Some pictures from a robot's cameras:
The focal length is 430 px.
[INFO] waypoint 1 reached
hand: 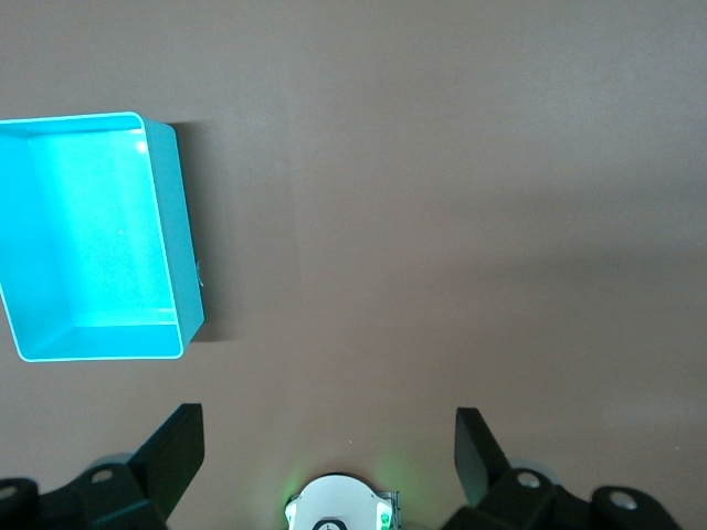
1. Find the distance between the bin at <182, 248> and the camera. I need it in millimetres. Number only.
616
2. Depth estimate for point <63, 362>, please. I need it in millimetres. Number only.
716
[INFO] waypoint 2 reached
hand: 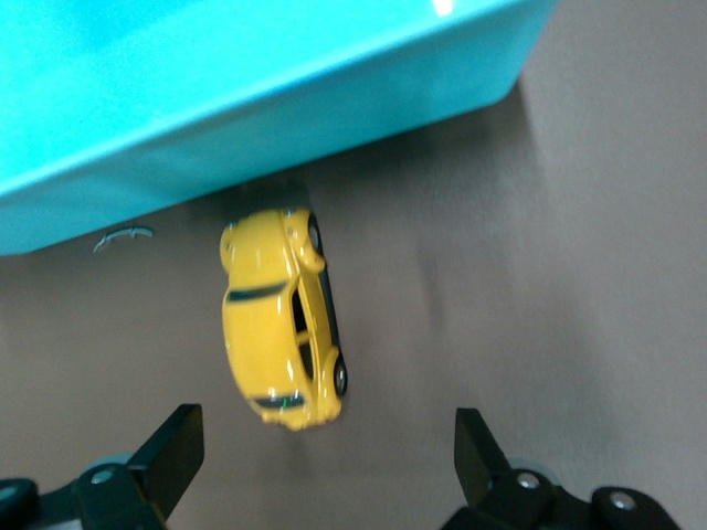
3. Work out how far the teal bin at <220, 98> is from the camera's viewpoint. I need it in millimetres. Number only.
117
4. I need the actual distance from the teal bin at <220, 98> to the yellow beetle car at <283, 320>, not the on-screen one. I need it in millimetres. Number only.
101
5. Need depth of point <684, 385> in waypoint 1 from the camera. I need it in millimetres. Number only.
672
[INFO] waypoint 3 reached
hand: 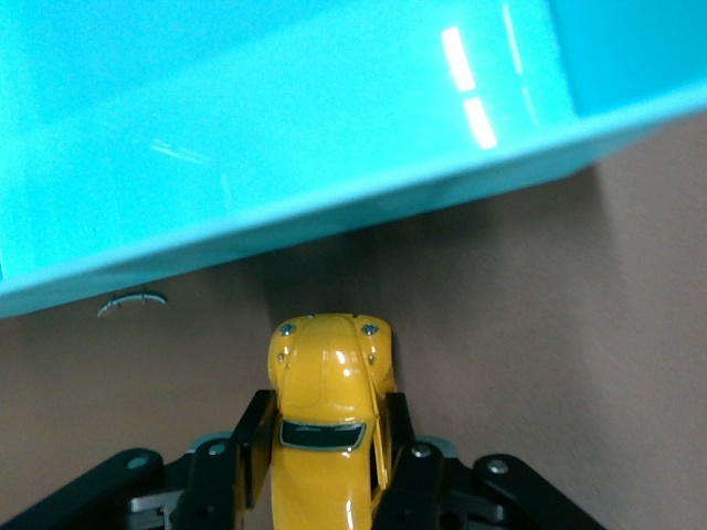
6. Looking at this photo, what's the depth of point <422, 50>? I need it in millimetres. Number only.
180
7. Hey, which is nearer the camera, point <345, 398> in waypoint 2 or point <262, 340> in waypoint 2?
point <262, 340> in waypoint 2
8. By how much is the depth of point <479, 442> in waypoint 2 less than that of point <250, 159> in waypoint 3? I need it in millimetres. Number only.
76
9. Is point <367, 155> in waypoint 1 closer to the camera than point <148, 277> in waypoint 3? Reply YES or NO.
NO
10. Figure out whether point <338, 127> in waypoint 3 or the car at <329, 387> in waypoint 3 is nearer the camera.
car at <329, 387> in waypoint 3
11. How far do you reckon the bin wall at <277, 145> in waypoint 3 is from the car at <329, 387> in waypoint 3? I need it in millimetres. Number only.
112
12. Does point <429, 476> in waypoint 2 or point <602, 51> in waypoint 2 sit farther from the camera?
point <429, 476> in waypoint 2
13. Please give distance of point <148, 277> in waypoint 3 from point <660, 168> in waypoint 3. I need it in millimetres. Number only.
215
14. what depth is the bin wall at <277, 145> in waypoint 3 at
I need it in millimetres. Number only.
196
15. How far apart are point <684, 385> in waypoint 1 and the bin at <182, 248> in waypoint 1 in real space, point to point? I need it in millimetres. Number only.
801
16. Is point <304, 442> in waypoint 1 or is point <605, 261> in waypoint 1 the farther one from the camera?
point <304, 442> in waypoint 1
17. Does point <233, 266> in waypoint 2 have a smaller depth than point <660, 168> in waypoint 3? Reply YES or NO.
NO
